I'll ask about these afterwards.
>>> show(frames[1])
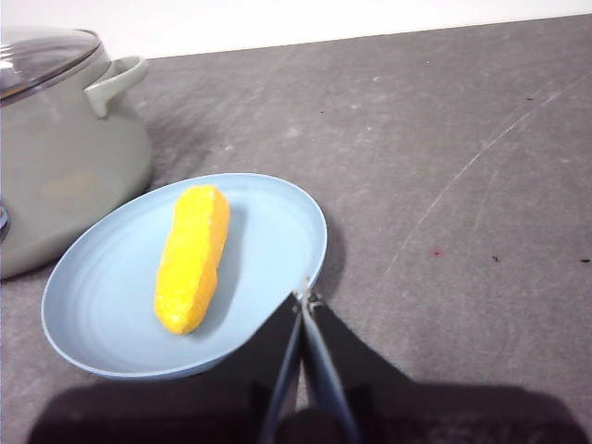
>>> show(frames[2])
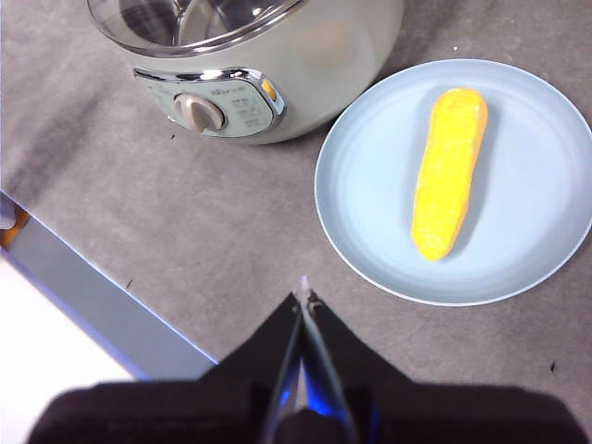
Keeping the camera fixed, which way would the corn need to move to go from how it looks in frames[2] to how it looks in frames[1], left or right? Left.
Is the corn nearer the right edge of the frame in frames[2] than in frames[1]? Yes.
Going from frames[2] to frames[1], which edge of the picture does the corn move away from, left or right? Right.
